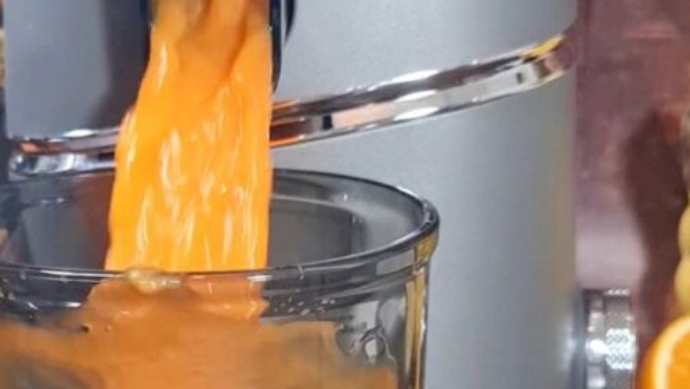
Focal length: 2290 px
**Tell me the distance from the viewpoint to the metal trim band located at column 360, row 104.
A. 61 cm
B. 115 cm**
A

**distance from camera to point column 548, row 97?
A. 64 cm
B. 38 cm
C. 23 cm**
A

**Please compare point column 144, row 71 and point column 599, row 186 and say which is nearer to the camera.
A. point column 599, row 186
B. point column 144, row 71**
B

